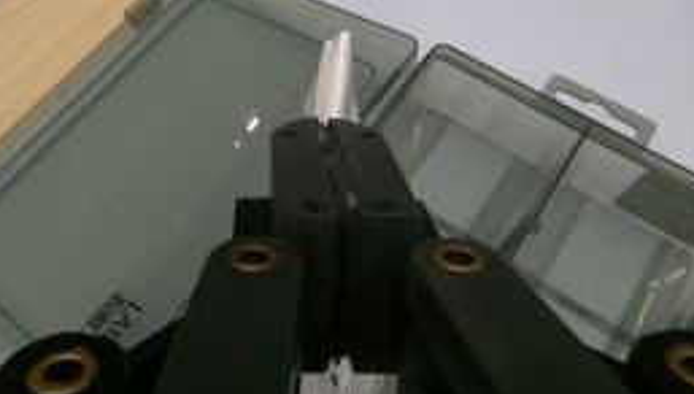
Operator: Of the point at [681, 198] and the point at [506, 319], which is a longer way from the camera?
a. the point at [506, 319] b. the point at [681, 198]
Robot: b. the point at [681, 198]
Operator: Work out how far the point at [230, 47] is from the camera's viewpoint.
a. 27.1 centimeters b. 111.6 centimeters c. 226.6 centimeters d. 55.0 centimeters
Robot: a. 27.1 centimeters
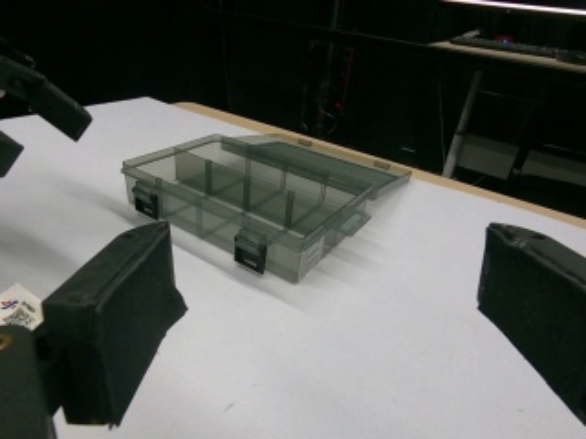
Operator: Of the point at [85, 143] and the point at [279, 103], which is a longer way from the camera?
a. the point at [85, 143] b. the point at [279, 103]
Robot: b. the point at [279, 103]
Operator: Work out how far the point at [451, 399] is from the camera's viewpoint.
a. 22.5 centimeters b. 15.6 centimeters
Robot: a. 22.5 centimeters
